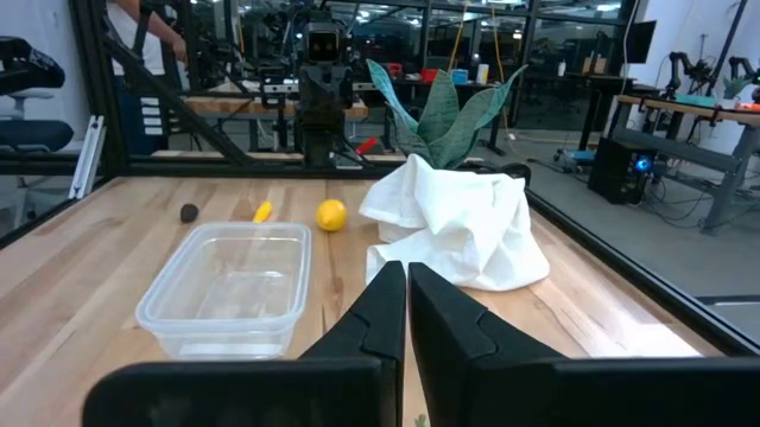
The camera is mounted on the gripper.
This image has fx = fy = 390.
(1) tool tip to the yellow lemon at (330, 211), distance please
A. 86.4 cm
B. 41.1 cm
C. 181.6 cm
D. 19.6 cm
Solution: B
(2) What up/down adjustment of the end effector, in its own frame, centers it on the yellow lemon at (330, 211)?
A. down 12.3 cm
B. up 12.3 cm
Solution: A
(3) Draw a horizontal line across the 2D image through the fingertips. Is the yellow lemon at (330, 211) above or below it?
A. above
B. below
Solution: A
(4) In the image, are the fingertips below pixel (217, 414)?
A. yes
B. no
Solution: B
